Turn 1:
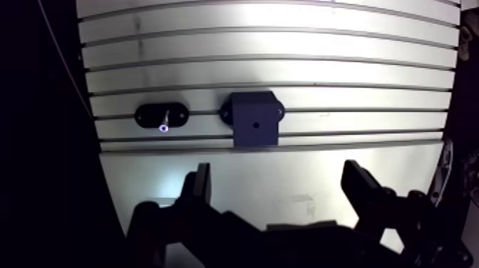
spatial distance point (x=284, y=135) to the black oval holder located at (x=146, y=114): 10.5 inches.
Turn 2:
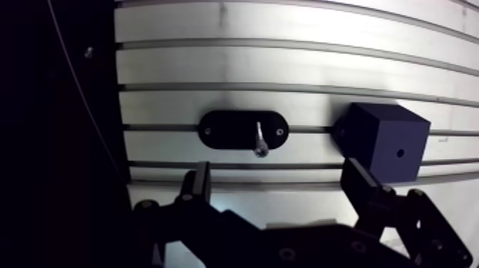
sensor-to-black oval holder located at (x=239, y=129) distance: 12.0 inches.
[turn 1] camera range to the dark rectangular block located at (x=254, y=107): 16.8 inches.
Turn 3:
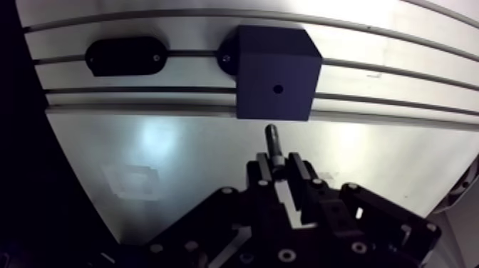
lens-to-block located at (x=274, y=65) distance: 9.2 inches.
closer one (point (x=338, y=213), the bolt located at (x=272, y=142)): Point (x=338, y=213).
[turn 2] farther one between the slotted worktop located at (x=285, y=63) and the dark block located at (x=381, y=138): The slotted worktop.
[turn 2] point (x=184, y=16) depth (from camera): 10.8 inches.
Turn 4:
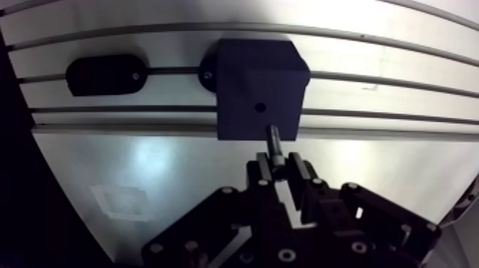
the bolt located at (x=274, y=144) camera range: 7.4 inches.
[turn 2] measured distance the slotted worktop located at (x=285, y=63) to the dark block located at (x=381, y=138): 5.2 inches.
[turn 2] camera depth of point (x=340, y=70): 11.6 inches.
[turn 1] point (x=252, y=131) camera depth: 17.5 inches.
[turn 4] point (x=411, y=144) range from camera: 13.2 inches.
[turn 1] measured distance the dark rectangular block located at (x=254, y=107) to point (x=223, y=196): 9.3 inches.
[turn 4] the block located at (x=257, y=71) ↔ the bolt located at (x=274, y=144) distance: 2.5 inches.
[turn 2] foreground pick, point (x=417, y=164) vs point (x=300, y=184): Point (x=417, y=164).
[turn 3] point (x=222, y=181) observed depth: 17.3 inches.
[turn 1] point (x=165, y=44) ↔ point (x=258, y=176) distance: 12.4 inches.
